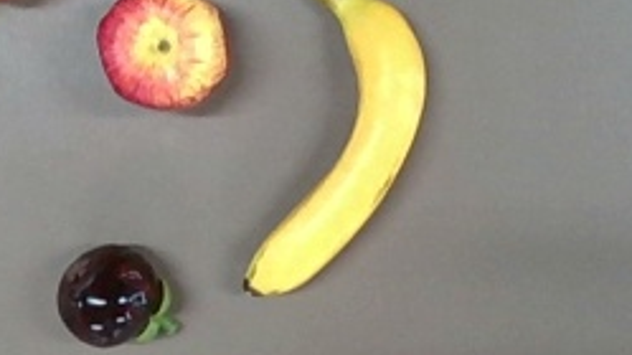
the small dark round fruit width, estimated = 0.063 meters
